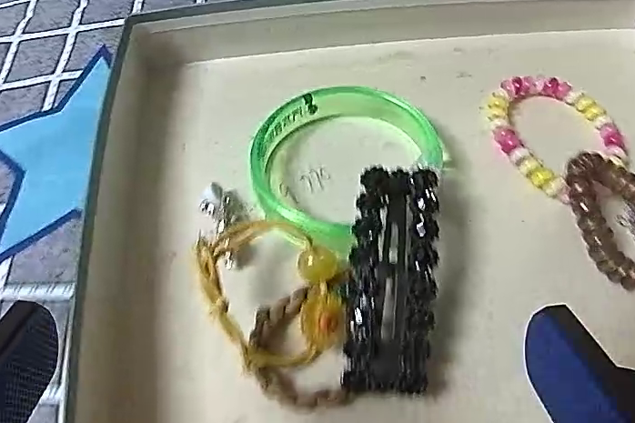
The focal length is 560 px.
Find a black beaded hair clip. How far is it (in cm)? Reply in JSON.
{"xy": [396, 231], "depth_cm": 18.5}
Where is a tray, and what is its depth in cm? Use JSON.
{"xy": [163, 412], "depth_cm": 17.1}
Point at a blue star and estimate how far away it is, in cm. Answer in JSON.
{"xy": [46, 149], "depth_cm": 25.6}
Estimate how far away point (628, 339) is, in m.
0.171
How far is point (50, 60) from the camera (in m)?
0.302
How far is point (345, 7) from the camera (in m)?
0.267
